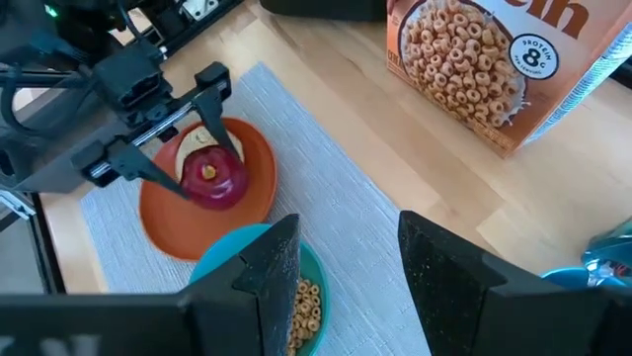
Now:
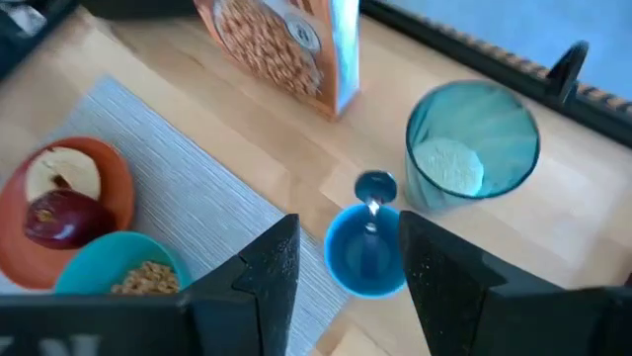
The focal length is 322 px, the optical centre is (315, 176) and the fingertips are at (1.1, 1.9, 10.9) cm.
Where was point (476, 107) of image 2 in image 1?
out of view
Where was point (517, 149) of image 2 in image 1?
out of view
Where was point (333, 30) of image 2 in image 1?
[599, 59]
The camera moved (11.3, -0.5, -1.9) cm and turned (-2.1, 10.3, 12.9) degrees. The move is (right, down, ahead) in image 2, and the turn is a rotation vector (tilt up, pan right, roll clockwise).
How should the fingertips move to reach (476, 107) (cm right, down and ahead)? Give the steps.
In image 1: out of view, so can't triangulate
Depth ≈ 26.0 cm
Right of the camera = (x - centre x) · depth / focal length = (476 - 315) · 26.0 / 322 = 13.0 cm
Down from the camera = (y - centre y) · depth / focal length = (107 - 176) · 26.0 / 322 = -5.6 cm
From the fingertips = (right, down, depth) - fingertips = (13.0, -5.6, 26.0) - (1.1, 1.9, 10.9) = (11.9, -7.5, 15.1) cm
Between the fingers? no
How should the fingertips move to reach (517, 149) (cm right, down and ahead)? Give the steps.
In image 1: out of view, so can't triangulate
Depth ≈ 24.4 cm
Right of the camera ≈ 15.5 cm
Down from the camera ≈ -2.0 cm
From the fingertips = (right, down, depth) - fingertips = (15.5, -2.0, 24.4) - (1.1, 1.9, 10.9) = (14.4, -3.9, 13.5) cm
Between the fingers? no
